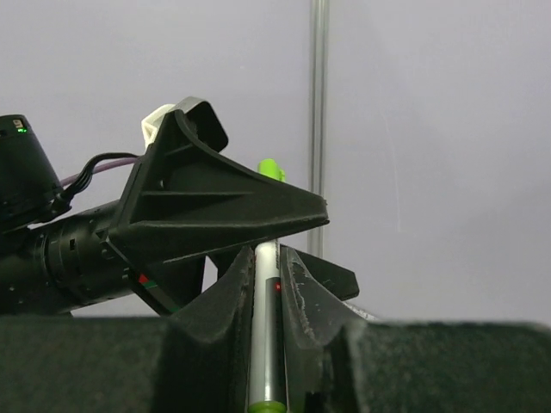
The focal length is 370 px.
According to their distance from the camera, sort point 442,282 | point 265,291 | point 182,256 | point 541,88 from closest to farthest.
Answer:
point 265,291
point 182,256
point 541,88
point 442,282

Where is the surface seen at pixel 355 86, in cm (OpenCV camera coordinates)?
(18.0, -26.9, 83.8)

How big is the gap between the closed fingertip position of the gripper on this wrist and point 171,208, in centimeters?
5.1

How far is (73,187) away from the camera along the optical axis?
0.751 ft

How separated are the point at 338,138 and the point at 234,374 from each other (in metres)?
0.868

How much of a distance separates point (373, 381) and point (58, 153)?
67.3cm

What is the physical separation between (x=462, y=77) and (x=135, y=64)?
57.8 centimetres

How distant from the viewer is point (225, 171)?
181 mm

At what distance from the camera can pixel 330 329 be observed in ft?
0.235

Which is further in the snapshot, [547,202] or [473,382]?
[547,202]

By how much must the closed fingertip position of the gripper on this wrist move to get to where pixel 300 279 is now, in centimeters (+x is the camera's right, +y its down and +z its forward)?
(1.0, 0.1, -4.2)

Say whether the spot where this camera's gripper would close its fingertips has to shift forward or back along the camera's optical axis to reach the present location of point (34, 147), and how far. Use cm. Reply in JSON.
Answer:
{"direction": "forward", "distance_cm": 6.5}

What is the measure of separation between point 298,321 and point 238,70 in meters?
0.757

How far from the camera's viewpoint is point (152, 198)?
16.5cm

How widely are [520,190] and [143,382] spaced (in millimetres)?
740

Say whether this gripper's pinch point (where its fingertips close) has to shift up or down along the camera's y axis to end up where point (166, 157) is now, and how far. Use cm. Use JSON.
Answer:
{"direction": "up", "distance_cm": 4.5}

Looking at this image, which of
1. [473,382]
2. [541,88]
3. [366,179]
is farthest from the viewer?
[366,179]

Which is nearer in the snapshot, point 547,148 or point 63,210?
point 63,210

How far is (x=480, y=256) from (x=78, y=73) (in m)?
0.775

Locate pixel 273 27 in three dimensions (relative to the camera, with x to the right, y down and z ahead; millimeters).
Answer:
(-5, -387, 809)

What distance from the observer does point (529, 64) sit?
0.595 m

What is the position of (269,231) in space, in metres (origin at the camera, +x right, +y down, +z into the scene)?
(-0.003, 0.010, 0.147)

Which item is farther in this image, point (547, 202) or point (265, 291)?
point (547, 202)

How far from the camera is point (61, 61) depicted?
576 millimetres

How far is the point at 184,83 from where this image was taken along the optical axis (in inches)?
27.29

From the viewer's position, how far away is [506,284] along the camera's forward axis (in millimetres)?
675

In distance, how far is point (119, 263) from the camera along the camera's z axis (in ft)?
0.637
